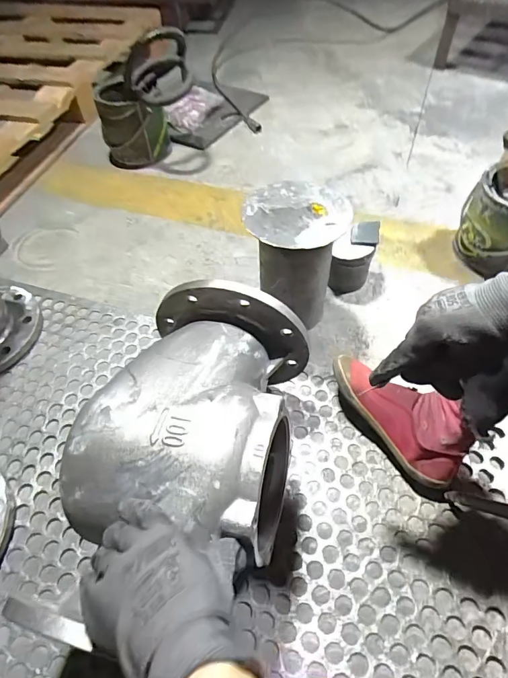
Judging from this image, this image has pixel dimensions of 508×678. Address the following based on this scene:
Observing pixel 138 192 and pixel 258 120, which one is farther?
pixel 258 120

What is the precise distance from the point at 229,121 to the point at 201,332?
0.85 metres

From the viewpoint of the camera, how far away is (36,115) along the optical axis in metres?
1.07

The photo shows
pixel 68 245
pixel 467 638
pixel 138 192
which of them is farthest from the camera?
pixel 138 192

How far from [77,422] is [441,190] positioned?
946 mm

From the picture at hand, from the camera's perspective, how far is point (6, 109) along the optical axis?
3.470 feet

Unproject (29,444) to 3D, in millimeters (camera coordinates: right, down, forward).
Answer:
(-333, 156, 608)

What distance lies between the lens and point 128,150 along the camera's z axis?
3.295 feet

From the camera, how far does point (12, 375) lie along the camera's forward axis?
686mm

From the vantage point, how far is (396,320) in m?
0.73

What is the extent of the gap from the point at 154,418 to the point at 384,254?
61.6 cm

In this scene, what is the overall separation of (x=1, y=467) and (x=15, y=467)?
2.0cm

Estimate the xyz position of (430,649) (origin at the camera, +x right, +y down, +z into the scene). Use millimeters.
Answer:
(193, 339, 447)

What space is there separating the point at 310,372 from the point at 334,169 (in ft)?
2.04

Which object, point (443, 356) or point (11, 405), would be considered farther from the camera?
point (11, 405)

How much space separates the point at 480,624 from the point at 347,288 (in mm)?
529

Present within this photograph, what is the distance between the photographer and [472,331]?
0.33 m

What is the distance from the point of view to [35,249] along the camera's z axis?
0.86m

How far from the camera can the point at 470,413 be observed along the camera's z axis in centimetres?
47.8

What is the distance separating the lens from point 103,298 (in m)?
0.78

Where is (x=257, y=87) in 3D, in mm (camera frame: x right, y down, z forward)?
(9, -778, 1262)

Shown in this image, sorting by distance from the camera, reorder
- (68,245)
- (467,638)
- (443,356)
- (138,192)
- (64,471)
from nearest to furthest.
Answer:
(443,356)
(64,471)
(467,638)
(68,245)
(138,192)
